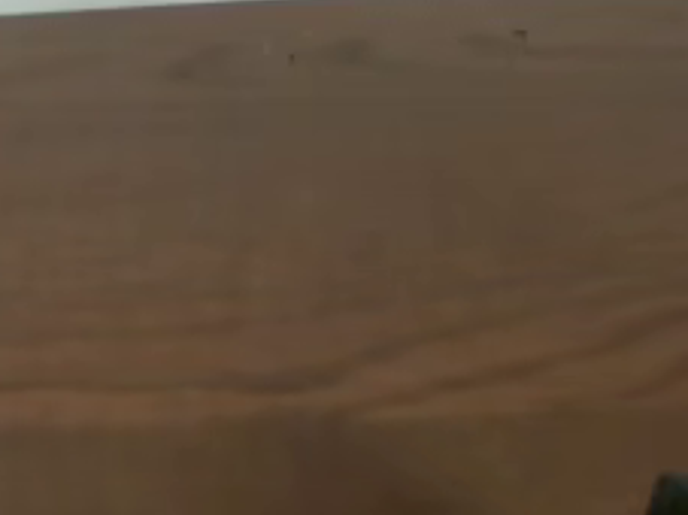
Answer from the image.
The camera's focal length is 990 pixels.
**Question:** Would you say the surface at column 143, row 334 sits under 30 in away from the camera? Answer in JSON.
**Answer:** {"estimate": true}

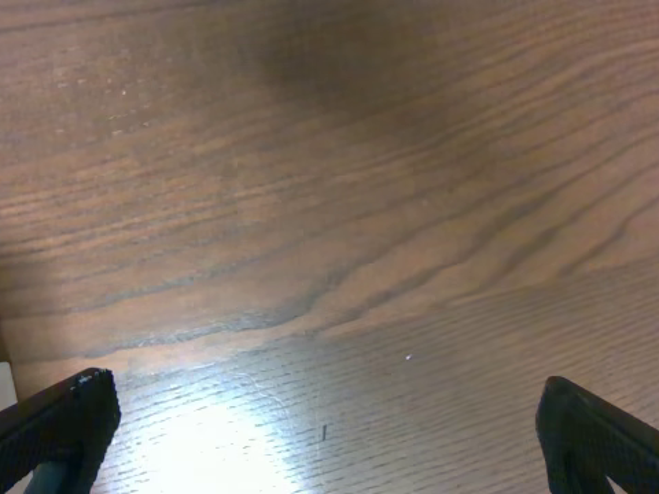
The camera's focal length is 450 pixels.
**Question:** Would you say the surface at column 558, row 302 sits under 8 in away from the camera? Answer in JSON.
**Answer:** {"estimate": false}

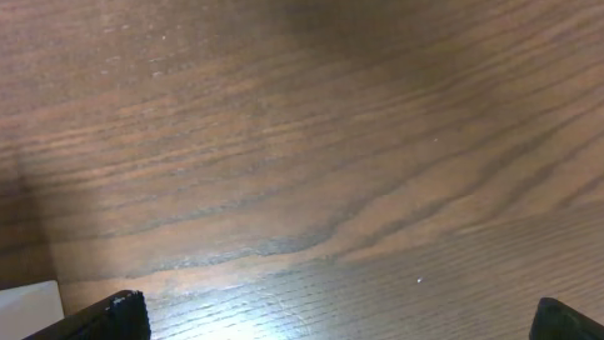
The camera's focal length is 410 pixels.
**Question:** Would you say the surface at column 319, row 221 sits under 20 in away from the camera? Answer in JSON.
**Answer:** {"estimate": true}

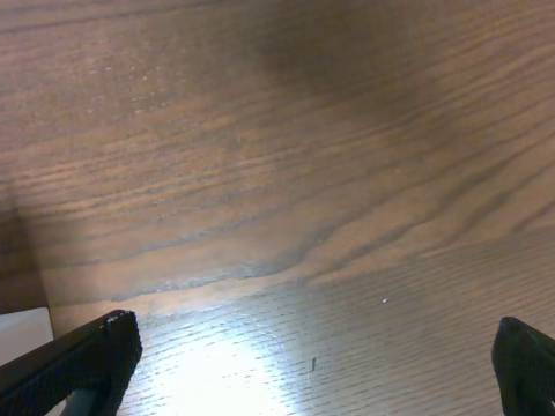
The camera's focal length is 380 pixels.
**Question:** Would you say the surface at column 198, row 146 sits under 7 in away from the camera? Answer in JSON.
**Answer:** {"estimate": false}

